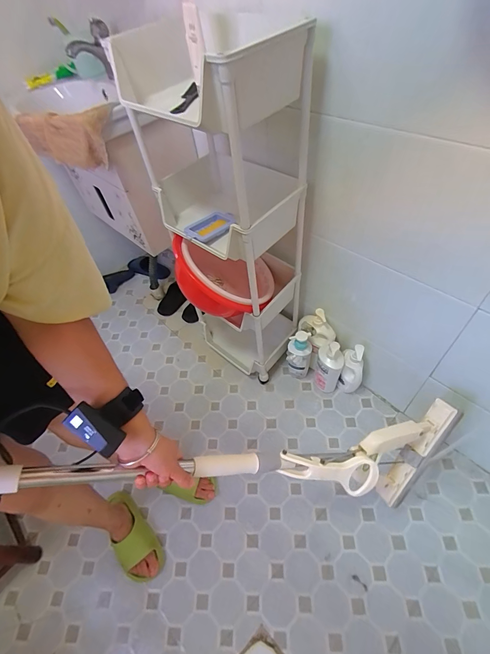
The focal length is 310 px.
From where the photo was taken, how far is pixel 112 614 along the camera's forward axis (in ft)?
2.754

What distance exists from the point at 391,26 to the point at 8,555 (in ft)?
4.676

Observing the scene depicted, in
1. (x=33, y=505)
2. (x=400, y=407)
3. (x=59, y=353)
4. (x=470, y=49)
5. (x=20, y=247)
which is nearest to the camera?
(x=20, y=247)

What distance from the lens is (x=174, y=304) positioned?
4.564 feet

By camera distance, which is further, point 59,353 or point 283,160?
point 283,160

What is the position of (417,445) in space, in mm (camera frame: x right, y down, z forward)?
(418, 287, 751)

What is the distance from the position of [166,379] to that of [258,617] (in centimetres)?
77.3

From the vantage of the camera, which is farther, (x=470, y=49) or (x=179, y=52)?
(x=179, y=52)

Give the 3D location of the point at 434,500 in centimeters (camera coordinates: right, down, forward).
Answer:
(56.3, 51.6, 92.3)

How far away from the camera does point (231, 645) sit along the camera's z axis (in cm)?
78.2

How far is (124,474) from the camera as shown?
0.435 meters

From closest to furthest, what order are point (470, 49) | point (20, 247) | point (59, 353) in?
point (20, 247) → point (59, 353) → point (470, 49)

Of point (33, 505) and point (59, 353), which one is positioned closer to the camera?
point (59, 353)

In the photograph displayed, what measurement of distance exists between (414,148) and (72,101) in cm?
107.2

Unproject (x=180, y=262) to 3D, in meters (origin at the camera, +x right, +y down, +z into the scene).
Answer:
(-0.169, -0.169, 0.810)

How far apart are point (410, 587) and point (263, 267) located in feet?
3.183

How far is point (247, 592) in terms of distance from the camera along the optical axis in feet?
2.760

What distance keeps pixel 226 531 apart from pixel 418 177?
3.394 ft

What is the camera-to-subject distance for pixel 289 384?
3.881 ft

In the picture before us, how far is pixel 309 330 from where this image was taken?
103.8cm

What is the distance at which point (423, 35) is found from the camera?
0.476m

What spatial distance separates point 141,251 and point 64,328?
1.469 m

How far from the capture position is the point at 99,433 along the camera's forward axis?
363 mm
